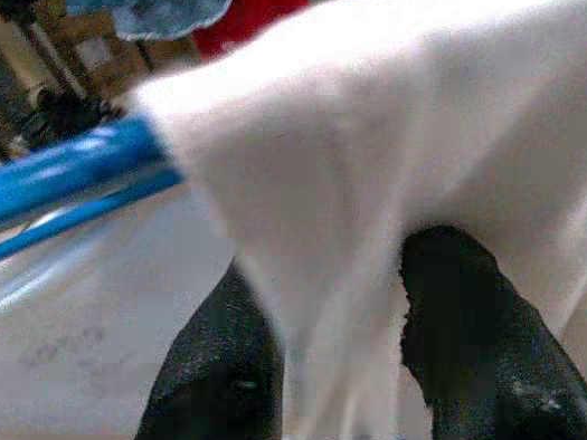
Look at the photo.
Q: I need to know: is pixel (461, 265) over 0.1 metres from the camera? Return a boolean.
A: false
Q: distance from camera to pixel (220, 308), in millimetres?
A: 67 millimetres
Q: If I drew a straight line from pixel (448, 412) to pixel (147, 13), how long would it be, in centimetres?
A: 99.8 centimetres
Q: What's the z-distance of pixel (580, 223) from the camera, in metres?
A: 0.085 metres
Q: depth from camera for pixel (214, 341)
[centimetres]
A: 6.3 centimetres
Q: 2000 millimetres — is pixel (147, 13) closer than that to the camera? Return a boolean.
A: true
